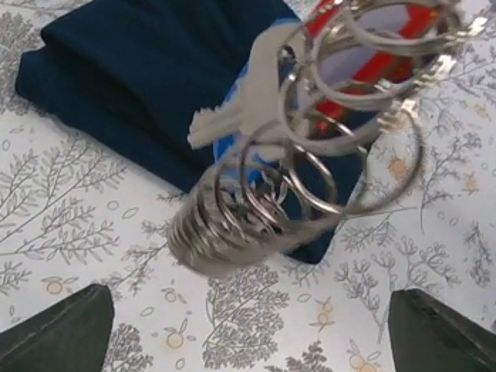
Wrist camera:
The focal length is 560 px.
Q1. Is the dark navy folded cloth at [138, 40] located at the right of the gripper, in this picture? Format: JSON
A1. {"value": false}

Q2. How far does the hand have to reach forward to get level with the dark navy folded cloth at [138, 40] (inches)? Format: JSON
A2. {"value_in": 9.6}

